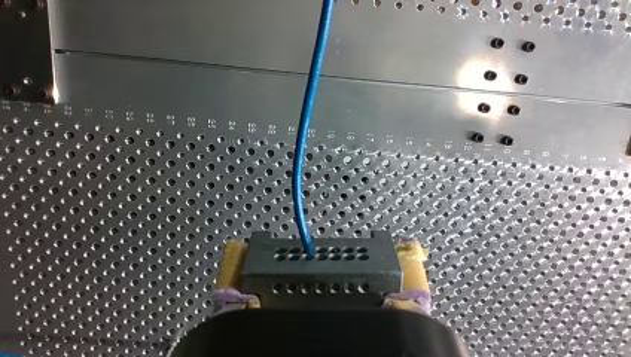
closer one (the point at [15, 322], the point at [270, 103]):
The point at [270, 103]
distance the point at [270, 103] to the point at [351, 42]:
0.097 meters
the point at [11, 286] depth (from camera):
0.497 meters
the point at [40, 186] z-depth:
0.462 meters
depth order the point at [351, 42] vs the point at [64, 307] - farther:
The point at [64, 307]
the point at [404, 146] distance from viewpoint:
0.454 meters
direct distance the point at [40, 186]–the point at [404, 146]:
0.374 meters
